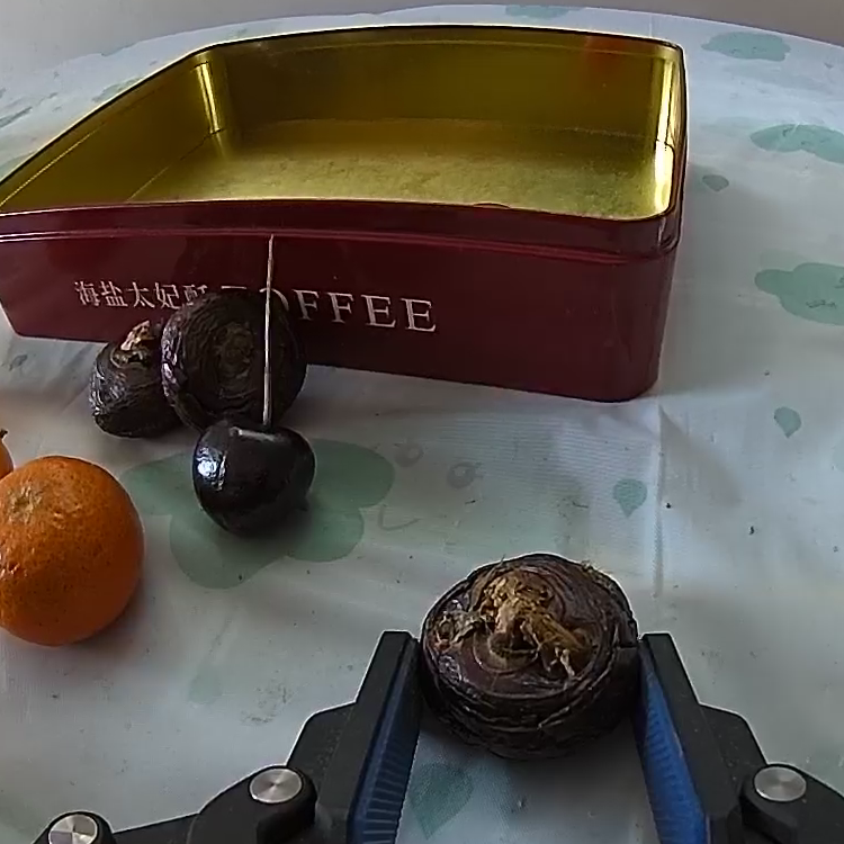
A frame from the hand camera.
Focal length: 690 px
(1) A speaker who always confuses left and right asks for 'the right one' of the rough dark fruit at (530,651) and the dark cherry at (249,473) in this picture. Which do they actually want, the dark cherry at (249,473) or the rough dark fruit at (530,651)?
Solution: The dark cherry
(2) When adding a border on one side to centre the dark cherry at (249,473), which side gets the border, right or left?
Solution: Left
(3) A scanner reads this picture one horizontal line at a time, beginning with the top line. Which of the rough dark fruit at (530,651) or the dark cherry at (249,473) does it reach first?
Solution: The dark cherry
